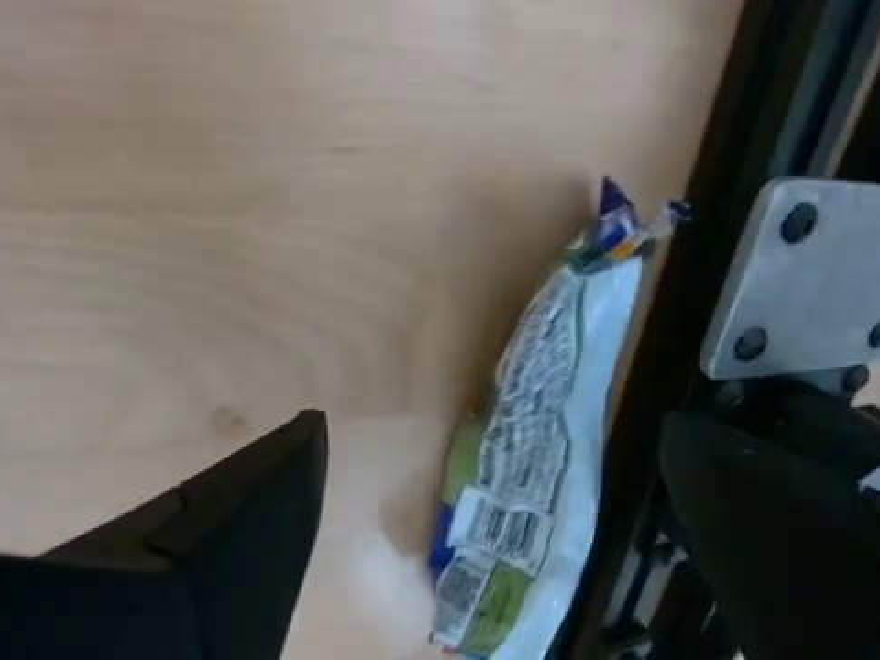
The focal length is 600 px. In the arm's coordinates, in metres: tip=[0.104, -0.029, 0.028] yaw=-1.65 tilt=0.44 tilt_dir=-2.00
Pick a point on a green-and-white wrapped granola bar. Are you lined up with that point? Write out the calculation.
Green-and-white wrapped granola bar: at (538, 450)
Spot straight below the gripper: (418, 339)
Gap right in the picture ≈ 0.024 m
Gap up in the picture ≈ -0.028 m
Picture right, in the arm's axes = (cos(yaw), sin(yaw)) = (cos(-1.65), sin(-1.65)) = (-0.079, -0.997)
Picture up, in the arm's axes = (-sin(yaw), cos(yaw)) = (0.997, -0.079)
Move = gap right × picture right + gap up × picture up = 0.024 × (-0.079, -0.997) + (-0.028) × (0.997, -0.079) = (-0.030, -0.022) m
New position = tip + move = (0.104, -0.029) + (-0.030, -0.022) = (0.074, -0.051) m
Distance to move = √((-0.030)² + (-0.022)²) = 0.037 m
Lined up (within 0.02 m)? 0.037 ≥ 0.02, so no
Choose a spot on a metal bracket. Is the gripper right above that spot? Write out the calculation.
Metal bracket: at (877, 275)
Spot straight below the gripper: (418, 339)
Gap right in the picture ≈ 0.122 m
Gap up in the picture ≈ 0.006 m
Picture right, in the arm's axes = (cos(yaw), sin(yaw)) = (cos(-1.65), sin(-1.65)) = (-0.079, -0.997)
Picture up, in the arm's axes = (-sin(yaw), cos(yaw)) = (0.997, -0.079)
Move = gap right × picture right + gap up × picture up = 0.122 × (-0.079, -0.997) + 0.006 × (0.997, -0.079) = (-0.004, -0.122) m
New position = tip + move = (0.104, -0.029) + (-0.004, -0.122) = (0.100, -0.151) m
Distance to move = √((-0.004)² + (-0.122)²) = 0.122 m
Lined up (within 0.02 m)? 0.122 ≥ 0.02, so no
